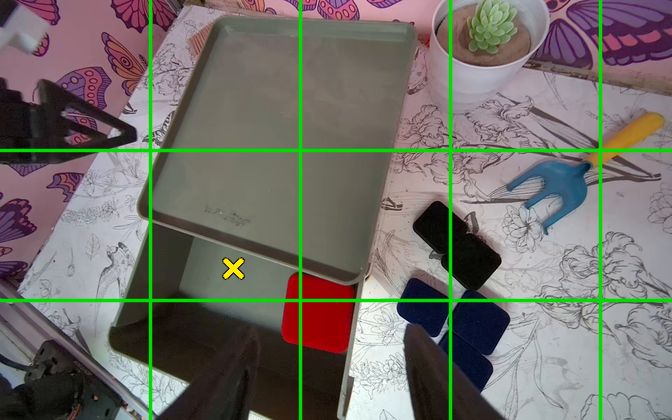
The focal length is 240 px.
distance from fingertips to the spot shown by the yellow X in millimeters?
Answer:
180 millimeters
